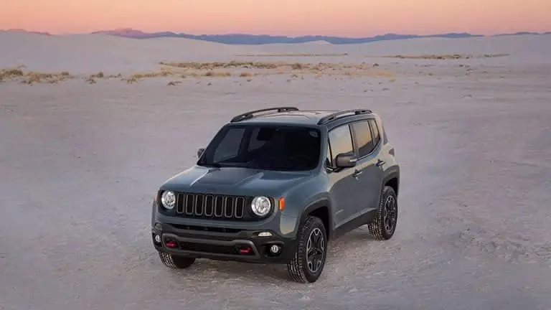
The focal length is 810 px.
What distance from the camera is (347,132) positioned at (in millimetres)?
9203

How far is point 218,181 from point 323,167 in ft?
3.76

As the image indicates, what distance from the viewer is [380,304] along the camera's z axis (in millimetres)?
7422

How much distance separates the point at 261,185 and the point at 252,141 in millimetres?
1190

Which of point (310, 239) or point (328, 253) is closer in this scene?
point (310, 239)

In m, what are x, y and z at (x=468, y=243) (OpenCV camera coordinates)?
(2.34, 1.07, 9.84)

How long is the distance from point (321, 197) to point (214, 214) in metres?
1.12

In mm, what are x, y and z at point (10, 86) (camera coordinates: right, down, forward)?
(-14050, -3631, 43031)

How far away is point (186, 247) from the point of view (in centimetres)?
781

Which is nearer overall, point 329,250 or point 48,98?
point 329,250

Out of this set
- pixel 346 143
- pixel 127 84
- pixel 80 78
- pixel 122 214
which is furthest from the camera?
pixel 80 78

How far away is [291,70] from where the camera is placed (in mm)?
71500

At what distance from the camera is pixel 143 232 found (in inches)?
416

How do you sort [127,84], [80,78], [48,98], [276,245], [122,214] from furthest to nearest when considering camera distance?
[80,78] > [127,84] > [48,98] > [122,214] > [276,245]

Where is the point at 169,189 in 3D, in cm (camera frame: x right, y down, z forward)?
(-104, 34, 795)

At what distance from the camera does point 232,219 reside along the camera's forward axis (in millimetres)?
7633

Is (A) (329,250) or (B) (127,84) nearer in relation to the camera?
(A) (329,250)

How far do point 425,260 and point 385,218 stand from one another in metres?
1.01

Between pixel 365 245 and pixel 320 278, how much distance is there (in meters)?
1.68

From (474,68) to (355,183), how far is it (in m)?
69.5

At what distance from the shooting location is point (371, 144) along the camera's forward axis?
32.0 feet

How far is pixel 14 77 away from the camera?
52250 millimetres

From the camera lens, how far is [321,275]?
27.5 ft
